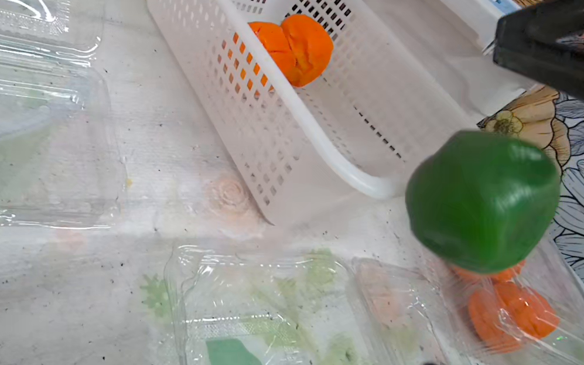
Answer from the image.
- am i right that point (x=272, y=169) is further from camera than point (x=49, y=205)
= Yes
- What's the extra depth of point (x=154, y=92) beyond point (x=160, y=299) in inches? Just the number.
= 3.7
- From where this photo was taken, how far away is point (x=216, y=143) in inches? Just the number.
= 12.9
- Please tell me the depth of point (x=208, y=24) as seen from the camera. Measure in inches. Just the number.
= 11.9
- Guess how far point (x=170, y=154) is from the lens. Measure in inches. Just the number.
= 11.4
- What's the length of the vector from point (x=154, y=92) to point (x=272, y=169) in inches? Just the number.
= 4.9
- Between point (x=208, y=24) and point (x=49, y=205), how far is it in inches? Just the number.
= 7.0
